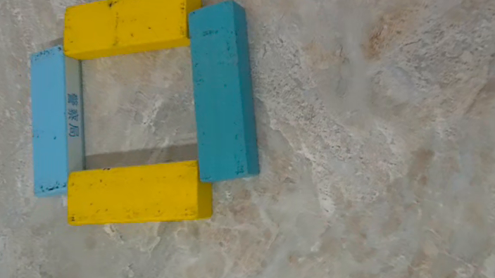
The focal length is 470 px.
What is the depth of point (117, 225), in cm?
28.6
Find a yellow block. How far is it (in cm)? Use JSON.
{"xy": [137, 23], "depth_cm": 27.9}
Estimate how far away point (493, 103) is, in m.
0.220
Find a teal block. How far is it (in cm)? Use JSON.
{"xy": [222, 67], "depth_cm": 25.6}
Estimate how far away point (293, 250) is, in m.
0.246
